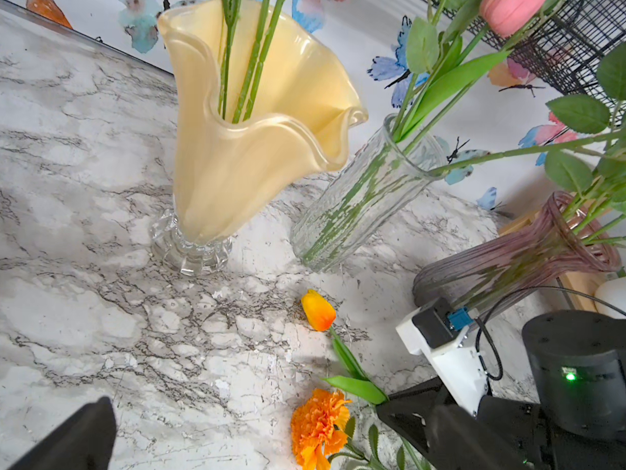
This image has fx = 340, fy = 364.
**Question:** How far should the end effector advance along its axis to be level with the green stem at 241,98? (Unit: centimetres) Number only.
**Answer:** 20.7

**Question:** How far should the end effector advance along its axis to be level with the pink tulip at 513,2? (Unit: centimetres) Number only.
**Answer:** 23.9

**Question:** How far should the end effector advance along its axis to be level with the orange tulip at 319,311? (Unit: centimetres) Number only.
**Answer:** 24.7

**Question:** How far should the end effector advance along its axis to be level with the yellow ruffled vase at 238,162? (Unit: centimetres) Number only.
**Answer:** 14.6

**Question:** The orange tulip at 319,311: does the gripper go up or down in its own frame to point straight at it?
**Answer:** down

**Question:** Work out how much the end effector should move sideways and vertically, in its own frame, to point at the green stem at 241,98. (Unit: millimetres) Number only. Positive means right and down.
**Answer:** [-22, -52]

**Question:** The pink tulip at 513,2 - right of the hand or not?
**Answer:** yep

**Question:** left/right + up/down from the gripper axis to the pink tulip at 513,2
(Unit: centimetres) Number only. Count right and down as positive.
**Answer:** [18.2, -11.3]

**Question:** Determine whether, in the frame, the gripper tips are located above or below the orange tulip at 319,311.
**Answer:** below

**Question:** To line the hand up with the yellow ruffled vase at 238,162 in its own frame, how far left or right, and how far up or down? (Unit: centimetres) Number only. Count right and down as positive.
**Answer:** [-2.1, -2.5]

